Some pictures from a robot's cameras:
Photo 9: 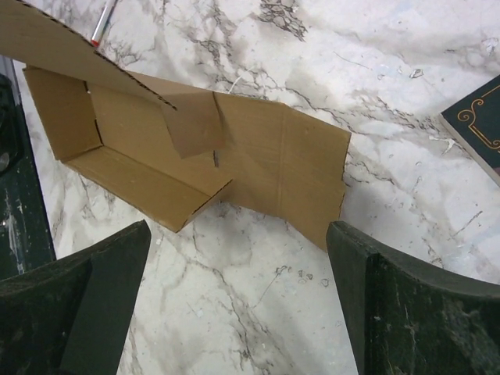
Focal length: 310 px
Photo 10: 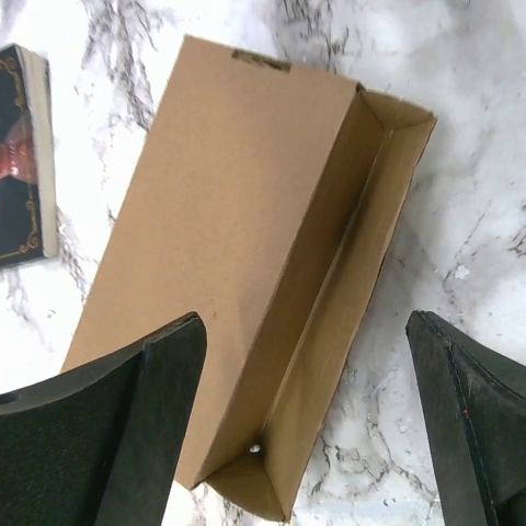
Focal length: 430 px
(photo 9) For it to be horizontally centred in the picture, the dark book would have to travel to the left.
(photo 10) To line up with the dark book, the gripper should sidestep left.
